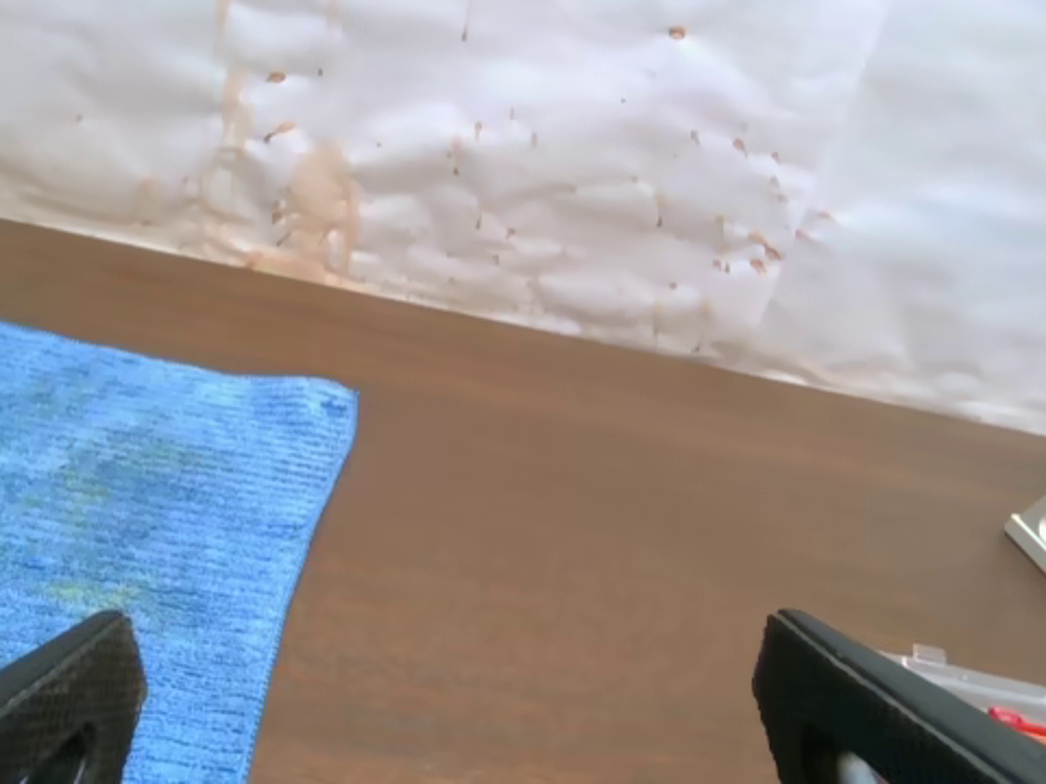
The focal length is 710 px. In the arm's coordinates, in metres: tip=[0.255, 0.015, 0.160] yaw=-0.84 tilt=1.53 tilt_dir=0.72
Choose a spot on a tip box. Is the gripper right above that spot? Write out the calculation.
Tip box: pixel (1036, 708)
Where the gripper would land: below the image
Offset right in the image: about 0.317 m
Offset up in the image: about 0.172 m
Image right, in the arm's axes = (cos(yaw), sin(yaw)) = (cos(-0.84), sin(-0.84)) = (0.667, -0.745)
Image up, in the arm's axes = (-sin(yaw), cos(yaw)) = (0.745, 0.667)
Move = offset right * image right + offset up * image up = 0.317 * (0.667, -0.745) + 0.172 * (0.745, 0.667) = (0.340, -0.121) m
Target = tip + move = (0.255, 0.015) + (0.340, -0.121) = (0.595, -0.106) m
Length of the move = sqrt(0.340^2 + (-0.121)^2) = 0.361 m
Lined up (within 0.02 m)? 0.361 >= 0.02, so no
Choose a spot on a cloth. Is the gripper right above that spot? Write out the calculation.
Cloth: pixel (9, 501)
Where the gripper would land: below the image
Offset right in the image: about -0.182 m
Offset up in the image: about 0.186 m
Image right, in the arm's axes = (cos(yaw), sin(yaw)) = (cos(-0.84), sin(-0.84)) = (0.667, -0.745)
Image up, in the arm's axes = (-sin(yaw), cos(yaw)) = (0.745, 0.667)
Move = offset right * image right + offset up * image up = -0.182 * (0.667, -0.745) + 0.186 * (0.745, 0.667) = (0.017, 0.260) m
Target = tip + move = (0.255, 0.015) + (0.017, 0.260) = (0.272, 0.275) m
Length of the move = sqrt(0.017^2 + 0.260^2) = 0.261 m
Lined up (within 0.02 m)? 0.261 >= 0.02, so no
